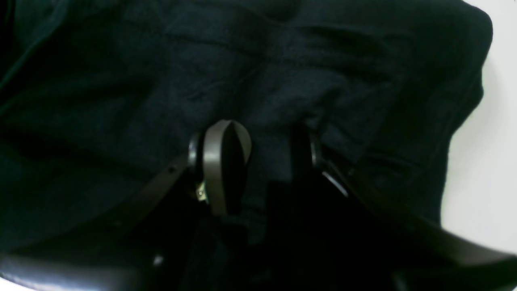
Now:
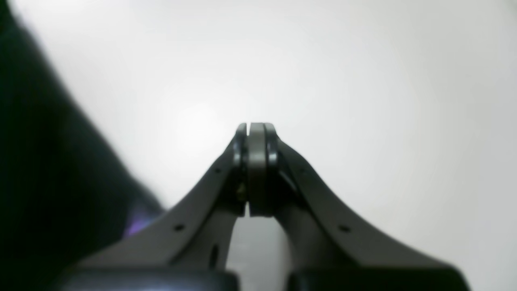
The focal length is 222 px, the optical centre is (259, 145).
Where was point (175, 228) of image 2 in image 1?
on the gripper
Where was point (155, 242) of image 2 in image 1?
on the gripper
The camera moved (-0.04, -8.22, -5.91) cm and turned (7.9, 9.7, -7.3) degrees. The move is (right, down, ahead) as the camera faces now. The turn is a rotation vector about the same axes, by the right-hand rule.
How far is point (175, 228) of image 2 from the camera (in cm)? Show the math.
Match in image 1: it moves with the camera, so can't triangulate
Estimated depth ≈ 5.8 cm
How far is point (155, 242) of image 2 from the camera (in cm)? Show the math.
Match in image 1: it moves with the camera, so can't triangulate
Estimated depth ≈ 5.2 cm
